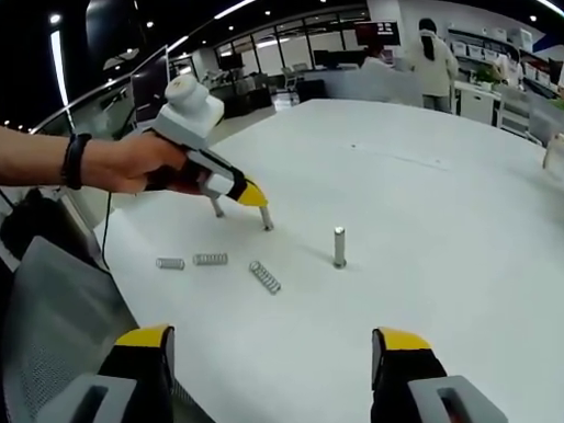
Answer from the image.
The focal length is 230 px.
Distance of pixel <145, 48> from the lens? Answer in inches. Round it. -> 152 in.
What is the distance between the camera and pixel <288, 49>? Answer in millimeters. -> 4913 mm.
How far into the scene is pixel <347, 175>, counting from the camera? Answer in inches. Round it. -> 18 in.
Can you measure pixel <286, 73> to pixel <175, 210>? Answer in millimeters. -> 5830 mm.
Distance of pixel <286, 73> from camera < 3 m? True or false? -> False.
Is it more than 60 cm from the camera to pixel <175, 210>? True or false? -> False.
